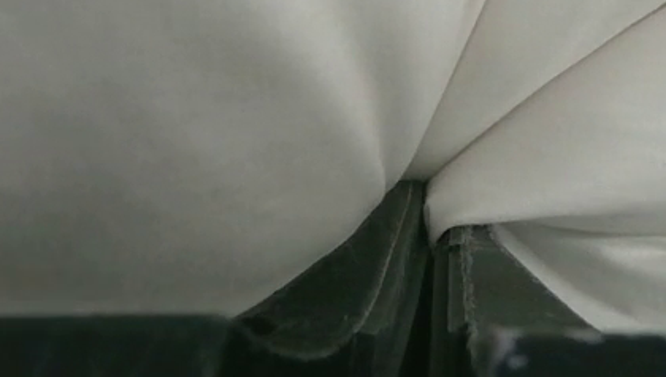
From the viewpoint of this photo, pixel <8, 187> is 12.2 centimetres away.
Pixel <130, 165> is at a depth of 12.0 centimetres.
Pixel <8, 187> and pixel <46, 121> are 1.3 centimetres apart.
